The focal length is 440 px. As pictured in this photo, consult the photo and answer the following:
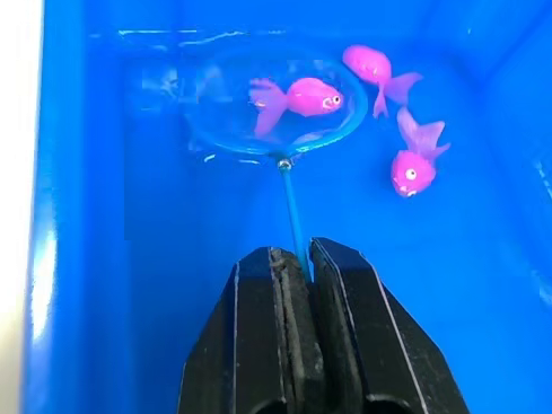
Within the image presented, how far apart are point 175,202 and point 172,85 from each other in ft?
0.172

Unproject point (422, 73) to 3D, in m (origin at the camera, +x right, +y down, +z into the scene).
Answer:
(0.069, -0.063, 0.211)

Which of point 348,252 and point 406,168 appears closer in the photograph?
point 348,252

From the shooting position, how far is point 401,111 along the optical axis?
0.654ft

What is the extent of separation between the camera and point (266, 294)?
0.227ft

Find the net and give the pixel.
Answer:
(276, 104)

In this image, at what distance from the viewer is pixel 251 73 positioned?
0.183 metres

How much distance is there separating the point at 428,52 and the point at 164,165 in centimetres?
13.3

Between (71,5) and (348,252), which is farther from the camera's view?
(71,5)

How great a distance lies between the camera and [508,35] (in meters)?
0.192

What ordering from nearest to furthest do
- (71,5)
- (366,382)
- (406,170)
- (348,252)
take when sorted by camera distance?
1. (366,382)
2. (348,252)
3. (71,5)
4. (406,170)

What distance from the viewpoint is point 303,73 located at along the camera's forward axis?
0.182 meters

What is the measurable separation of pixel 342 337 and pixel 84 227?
6.1cm

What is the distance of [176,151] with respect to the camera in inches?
6.65

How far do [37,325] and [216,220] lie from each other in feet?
0.286

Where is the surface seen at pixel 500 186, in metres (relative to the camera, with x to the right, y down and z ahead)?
(0.096, -0.009, 0.191)

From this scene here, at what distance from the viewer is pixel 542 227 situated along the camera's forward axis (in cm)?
18.2

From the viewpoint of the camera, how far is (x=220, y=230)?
0.508ft
